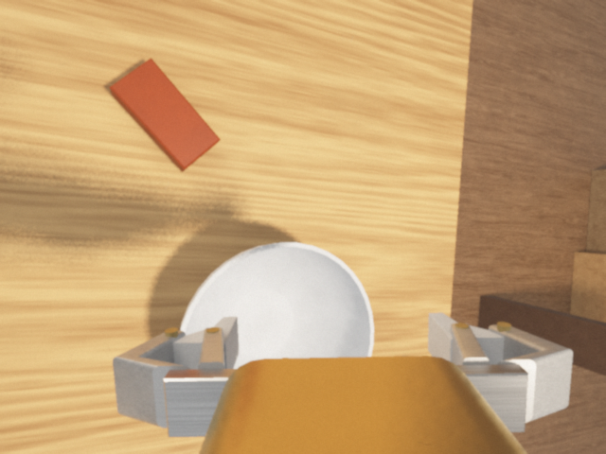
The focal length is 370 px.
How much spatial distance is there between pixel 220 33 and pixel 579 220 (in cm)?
212.1

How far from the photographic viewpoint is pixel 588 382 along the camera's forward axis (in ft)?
6.33

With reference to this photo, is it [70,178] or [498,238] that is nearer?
[70,178]

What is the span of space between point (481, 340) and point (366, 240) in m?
0.23

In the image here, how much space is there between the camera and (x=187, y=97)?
0.971 ft

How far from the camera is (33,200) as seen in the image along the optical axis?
0.26 m

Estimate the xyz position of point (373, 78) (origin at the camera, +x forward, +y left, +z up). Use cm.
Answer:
(36.1, -6.8, 14.3)

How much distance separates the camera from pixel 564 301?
1.84m

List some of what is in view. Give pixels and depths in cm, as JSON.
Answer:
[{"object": "block", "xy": [164, 114], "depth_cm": 27.0}, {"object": "bowl", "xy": [286, 305], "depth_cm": 33.0}]

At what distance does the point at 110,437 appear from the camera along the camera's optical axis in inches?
11.14

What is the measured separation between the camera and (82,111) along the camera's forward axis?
0.27 m

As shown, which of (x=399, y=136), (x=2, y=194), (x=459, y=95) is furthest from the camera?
(x=459, y=95)

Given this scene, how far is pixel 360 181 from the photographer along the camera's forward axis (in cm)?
35.9

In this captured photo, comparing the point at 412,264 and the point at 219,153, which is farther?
the point at 412,264

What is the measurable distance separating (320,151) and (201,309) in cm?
17.1

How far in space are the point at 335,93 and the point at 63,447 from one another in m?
0.36

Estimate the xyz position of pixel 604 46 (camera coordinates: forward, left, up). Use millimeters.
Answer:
(1893, -1523, 911)

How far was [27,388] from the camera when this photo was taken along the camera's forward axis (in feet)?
0.86
